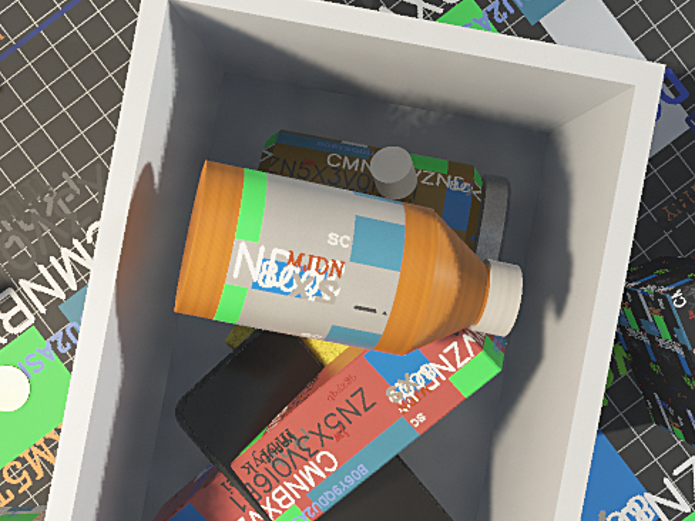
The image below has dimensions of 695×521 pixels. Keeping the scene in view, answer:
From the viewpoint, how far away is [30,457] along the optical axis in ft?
2.348

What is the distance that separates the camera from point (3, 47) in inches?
28.05

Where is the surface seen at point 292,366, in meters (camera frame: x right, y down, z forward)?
(-0.026, 0.050, 0.607)

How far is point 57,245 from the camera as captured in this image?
0.714m

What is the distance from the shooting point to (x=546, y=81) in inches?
20.69

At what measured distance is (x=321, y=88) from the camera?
2.302ft

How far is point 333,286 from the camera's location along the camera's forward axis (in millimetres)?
494

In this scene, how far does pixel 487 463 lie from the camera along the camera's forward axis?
70.9 cm

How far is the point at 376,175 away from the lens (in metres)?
0.622

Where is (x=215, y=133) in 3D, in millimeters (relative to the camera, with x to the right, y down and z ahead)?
(-72, -70, 710)

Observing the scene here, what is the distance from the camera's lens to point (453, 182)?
2.115 ft
